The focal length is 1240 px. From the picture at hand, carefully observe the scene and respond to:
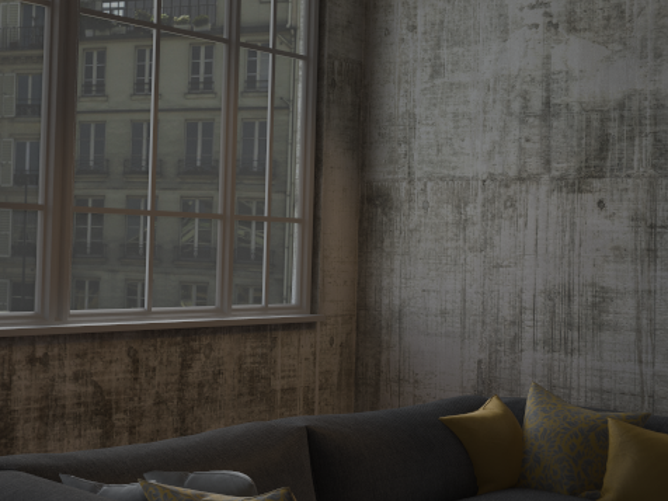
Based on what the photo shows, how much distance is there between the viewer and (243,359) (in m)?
7.39

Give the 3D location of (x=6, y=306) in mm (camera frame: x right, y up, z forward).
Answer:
(-1614, -278, 6052)

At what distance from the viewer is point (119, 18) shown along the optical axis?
6.59m

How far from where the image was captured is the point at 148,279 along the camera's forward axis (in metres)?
6.82

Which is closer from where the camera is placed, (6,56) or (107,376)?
(6,56)

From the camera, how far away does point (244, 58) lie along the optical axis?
24.4 feet

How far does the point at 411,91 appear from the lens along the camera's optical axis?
8.04 m

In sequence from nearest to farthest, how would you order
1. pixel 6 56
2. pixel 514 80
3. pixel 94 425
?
pixel 6 56 → pixel 94 425 → pixel 514 80

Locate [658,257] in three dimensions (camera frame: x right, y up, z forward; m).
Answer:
(1.80, -0.04, 7.05)

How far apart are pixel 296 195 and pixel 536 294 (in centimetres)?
160

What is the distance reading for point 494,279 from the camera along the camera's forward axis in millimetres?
7670

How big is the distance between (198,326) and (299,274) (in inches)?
44.5

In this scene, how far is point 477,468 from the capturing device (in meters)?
4.50

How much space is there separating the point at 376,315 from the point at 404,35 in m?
1.83

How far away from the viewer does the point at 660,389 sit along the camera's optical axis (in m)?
7.04

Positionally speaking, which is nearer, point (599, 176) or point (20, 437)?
point (20, 437)

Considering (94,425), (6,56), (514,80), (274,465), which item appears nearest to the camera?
(274,465)

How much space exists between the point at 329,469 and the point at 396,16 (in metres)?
4.69

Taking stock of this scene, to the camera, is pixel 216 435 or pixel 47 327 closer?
pixel 216 435

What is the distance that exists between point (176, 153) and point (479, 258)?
2025mm

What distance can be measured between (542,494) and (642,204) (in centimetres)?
321

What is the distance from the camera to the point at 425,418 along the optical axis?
14.8 ft

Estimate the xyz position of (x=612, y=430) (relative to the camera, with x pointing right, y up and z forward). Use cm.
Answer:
(96, -62, 441)
